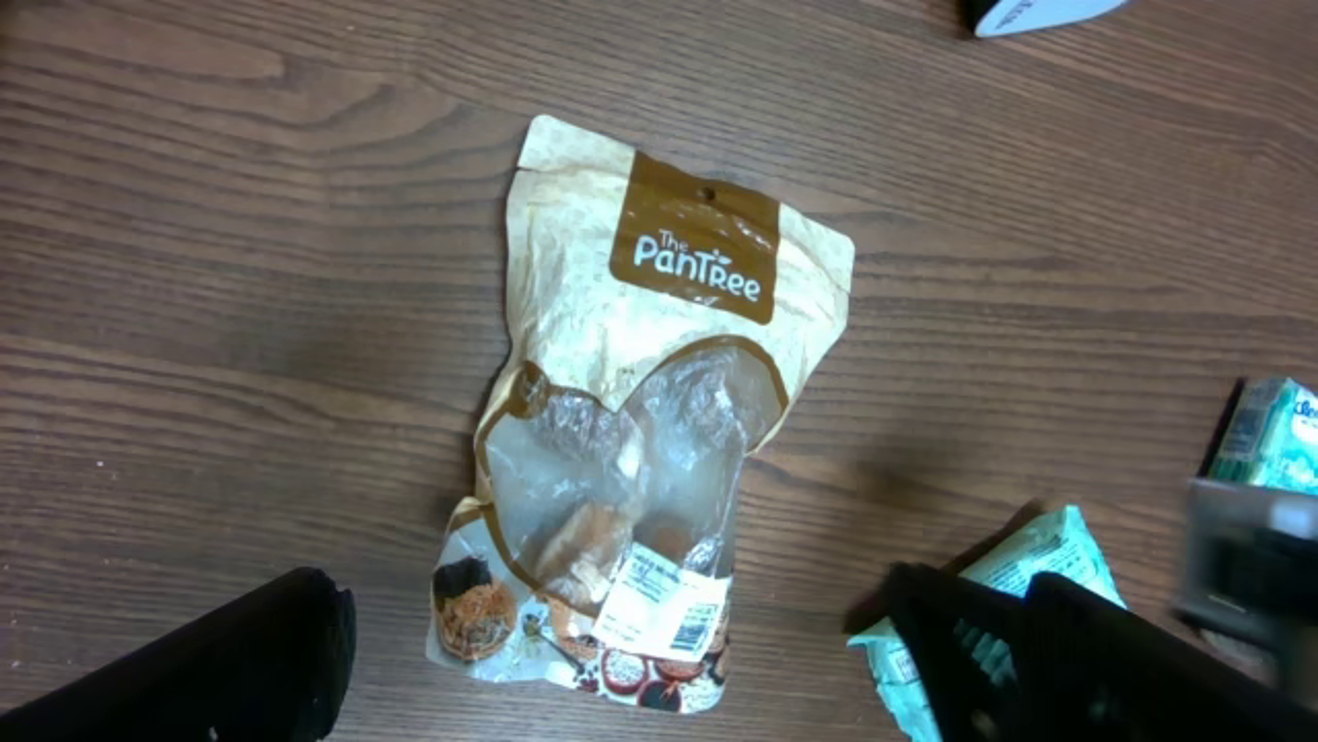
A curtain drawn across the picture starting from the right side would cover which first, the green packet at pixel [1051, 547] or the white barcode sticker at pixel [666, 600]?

the green packet

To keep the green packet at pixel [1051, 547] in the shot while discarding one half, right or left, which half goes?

left

